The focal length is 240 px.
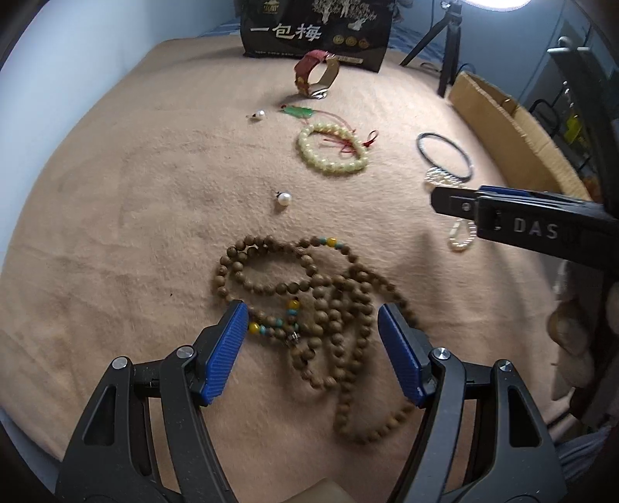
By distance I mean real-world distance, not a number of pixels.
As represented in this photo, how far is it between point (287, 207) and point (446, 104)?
0.330 metres

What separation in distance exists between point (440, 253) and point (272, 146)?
0.154 meters

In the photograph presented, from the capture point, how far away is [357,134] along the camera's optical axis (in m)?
0.203

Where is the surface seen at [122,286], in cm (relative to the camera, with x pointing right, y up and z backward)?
(-12.3, -2.8, -11.8)

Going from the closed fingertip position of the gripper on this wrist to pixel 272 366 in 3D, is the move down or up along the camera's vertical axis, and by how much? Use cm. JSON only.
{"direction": "down", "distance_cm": 2.9}

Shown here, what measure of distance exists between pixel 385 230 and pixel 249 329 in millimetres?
106

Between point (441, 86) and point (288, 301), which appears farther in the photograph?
point (441, 86)

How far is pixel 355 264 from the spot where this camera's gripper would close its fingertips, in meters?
0.036

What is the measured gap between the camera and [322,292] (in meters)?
0.129

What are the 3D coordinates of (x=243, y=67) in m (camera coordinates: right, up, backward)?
(-0.098, 0.259, -0.269)

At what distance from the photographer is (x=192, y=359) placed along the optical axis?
6.8 cm

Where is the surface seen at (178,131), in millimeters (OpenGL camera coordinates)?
(-128, 109, -185)

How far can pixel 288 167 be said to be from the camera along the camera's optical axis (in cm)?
17.3

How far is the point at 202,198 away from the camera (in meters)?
0.153

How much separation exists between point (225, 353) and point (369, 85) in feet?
1.122

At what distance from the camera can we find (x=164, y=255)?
0.431 feet

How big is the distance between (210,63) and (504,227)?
425 millimetres

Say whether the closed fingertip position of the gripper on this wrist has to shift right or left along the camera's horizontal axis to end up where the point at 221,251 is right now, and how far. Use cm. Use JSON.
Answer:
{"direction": "left", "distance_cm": 5.4}

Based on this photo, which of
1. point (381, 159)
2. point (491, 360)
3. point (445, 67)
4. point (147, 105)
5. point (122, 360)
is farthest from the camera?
point (445, 67)

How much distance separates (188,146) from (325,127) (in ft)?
0.405

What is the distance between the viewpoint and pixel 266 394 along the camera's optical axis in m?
0.105

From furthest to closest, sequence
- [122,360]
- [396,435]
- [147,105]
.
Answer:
[147,105] → [396,435] → [122,360]

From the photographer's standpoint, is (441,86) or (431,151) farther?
(441,86)

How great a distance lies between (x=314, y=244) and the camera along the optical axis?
0.141 m

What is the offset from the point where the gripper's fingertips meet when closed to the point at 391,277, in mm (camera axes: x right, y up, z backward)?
(50, 14, -10)

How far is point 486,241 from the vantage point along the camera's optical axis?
162mm

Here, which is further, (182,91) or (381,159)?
(182,91)
